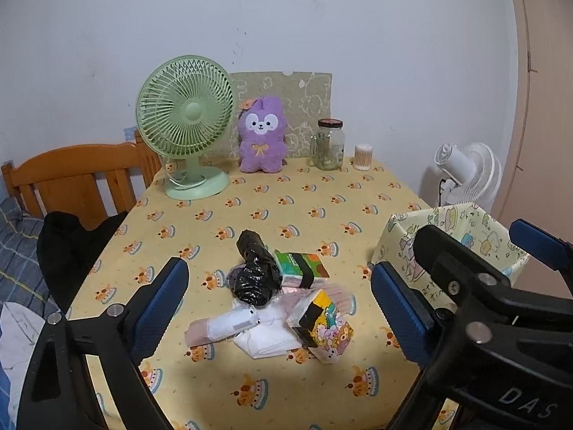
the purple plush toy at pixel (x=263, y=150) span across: 4.9 inches
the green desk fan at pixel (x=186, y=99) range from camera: 16.6 inches
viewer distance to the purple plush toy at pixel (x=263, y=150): 25.9 inches
